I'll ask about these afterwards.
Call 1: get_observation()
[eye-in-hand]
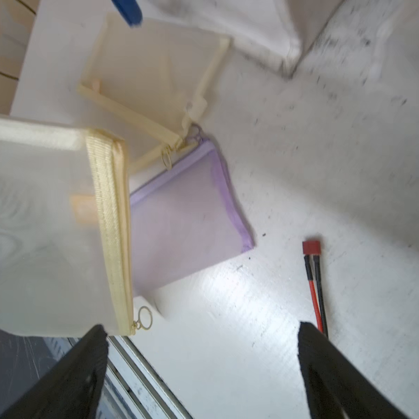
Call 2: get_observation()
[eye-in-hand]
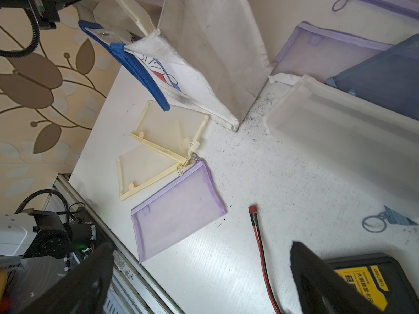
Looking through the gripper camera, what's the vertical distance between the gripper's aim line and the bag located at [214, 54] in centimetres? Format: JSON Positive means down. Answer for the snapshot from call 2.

{"down_cm": -9.4}

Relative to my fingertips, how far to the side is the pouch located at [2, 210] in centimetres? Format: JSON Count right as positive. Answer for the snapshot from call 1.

{"right_cm": -10.9}

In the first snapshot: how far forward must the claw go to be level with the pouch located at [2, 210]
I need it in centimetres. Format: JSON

{"value_cm": 5.2}

